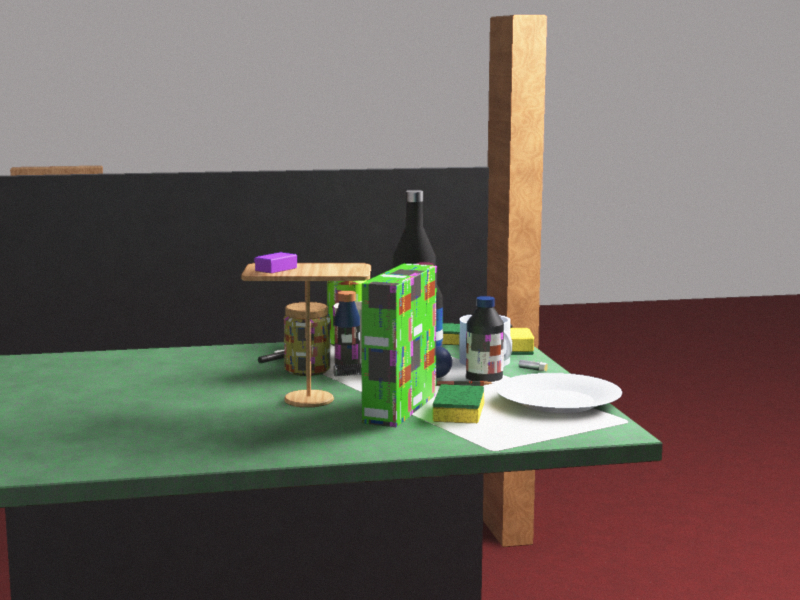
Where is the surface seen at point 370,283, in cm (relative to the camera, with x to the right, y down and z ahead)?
(-4.3, -2.4, 180.2)

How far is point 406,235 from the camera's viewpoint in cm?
217.6

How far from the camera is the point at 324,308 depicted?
6.907 feet

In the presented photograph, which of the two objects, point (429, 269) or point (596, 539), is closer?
point (429, 269)

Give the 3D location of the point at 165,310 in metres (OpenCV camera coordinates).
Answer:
(-0.480, 0.022, 2.536)

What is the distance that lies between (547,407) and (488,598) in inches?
61.07

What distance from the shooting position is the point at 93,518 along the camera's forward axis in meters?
2.59

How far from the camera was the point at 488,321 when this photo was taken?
2.06 meters

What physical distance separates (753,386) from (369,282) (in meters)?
3.88

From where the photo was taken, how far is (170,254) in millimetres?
2515

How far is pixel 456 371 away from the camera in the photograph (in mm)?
2142

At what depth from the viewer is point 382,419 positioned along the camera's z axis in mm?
1834

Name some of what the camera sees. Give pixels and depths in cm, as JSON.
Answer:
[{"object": "sponge", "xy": [458, 404], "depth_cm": 184.5}, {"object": "box", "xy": [398, 343], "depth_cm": 181.0}]

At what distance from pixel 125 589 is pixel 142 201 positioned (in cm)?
83.1

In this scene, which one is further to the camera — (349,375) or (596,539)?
(596,539)

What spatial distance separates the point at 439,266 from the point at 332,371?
572mm

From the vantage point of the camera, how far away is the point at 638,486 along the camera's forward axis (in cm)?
412.7

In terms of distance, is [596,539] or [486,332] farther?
[596,539]
